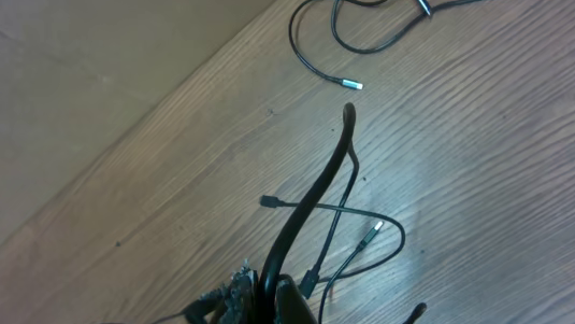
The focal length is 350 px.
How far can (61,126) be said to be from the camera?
536mm

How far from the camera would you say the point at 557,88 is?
0.416 meters

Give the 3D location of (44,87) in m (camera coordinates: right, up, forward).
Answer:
(-0.337, 0.103, 0.464)

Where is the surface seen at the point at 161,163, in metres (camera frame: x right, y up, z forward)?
(-0.217, -0.002, 0.592)

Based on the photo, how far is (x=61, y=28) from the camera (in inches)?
16.25

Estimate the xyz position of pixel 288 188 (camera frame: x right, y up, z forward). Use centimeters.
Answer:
(0.1, -3.9, 50.9)

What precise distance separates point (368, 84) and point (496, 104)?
6.23 inches

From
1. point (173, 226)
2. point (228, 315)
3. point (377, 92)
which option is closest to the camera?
point (228, 315)

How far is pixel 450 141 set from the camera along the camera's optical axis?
44.6 centimetres

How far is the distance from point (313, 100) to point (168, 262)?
0.347 meters

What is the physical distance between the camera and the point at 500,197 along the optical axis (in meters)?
0.420

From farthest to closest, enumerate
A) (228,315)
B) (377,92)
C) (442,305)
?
(377,92)
(442,305)
(228,315)

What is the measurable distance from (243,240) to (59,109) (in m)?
0.341

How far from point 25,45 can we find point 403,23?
0.488 m

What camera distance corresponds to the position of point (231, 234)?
529 mm

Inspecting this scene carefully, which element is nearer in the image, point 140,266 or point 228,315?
point 228,315

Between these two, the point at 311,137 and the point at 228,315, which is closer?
the point at 228,315

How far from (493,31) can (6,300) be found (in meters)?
0.967

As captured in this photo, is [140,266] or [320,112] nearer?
[320,112]

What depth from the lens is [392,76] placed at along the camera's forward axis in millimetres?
481

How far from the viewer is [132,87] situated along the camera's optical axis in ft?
1.809

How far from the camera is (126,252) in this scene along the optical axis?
59.1 cm

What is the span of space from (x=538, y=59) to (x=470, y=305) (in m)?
0.303
